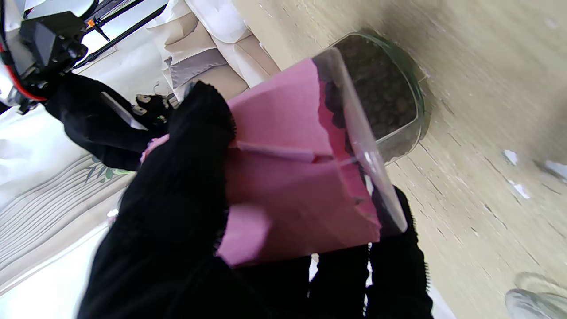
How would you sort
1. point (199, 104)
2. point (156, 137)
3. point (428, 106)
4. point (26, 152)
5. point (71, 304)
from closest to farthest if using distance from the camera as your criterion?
point (199, 104) → point (428, 106) → point (156, 137) → point (71, 304) → point (26, 152)

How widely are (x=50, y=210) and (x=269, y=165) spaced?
0.893 m

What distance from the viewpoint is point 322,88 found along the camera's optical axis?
3.48 inches

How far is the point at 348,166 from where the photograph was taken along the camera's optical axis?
0.278 ft

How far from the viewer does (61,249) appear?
62.8 cm

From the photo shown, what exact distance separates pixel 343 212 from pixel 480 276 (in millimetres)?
273

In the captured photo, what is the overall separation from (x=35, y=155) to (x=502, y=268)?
4.051 feet

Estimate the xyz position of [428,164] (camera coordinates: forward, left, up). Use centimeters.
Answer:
(22.7, -14.6, -0.1)

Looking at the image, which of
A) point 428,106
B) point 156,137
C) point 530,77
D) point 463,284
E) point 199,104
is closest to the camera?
point 199,104

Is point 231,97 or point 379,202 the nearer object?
point 379,202

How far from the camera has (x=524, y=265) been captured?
0.178m

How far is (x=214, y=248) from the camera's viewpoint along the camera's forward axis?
0.062 m

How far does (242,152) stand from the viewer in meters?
0.090

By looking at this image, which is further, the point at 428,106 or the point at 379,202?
the point at 428,106

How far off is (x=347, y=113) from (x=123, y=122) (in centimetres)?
22.8

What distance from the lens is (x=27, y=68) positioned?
0.208 m

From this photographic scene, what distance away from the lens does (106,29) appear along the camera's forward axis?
50.03 inches

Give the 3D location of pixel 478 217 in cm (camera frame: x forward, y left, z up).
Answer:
(19.9, -17.0, -4.5)

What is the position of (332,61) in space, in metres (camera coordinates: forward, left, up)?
(0.090, -0.022, 0.038)

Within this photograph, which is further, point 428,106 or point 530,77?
point 428,106

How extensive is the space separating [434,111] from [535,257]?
0.121 m

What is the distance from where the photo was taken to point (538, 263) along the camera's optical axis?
0.530 ft

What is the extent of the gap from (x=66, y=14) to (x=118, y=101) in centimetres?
8.2
